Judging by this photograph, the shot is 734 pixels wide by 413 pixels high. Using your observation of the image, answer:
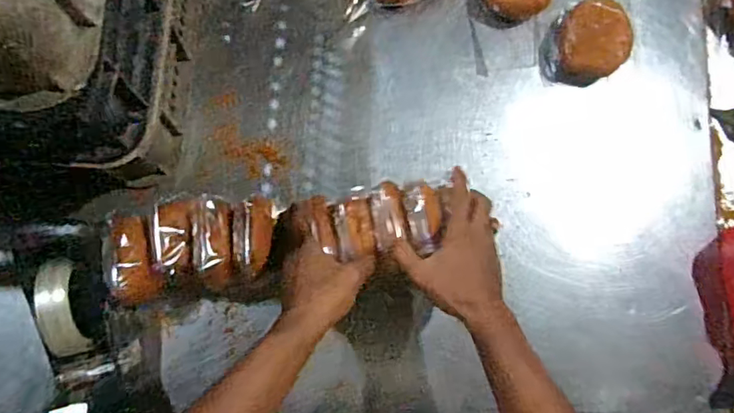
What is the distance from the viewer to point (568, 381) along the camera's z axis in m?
0.646

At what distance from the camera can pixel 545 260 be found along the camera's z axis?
66.2 cm

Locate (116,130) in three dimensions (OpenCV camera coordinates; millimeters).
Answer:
(-228, -70, 486)

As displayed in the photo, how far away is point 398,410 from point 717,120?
0.583 m

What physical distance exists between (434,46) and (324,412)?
474 mm

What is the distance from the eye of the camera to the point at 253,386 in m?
0.455

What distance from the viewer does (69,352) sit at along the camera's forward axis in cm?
52.2

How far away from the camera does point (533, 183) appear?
26.80 inches

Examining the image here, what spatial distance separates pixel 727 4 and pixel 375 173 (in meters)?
0.560

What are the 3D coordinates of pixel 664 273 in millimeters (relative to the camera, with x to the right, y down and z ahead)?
(382, 85, 676)

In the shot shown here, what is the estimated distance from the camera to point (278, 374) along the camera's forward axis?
471 mm

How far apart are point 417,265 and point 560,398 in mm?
183

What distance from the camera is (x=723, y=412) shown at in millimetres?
654

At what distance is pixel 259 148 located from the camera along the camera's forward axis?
26.12 inches

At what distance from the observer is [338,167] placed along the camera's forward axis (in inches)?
26.61

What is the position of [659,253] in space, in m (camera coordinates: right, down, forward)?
(0.379, 0.060, 0.680)

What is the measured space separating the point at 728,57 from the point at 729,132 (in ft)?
0.383

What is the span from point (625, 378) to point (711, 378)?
0.120 m
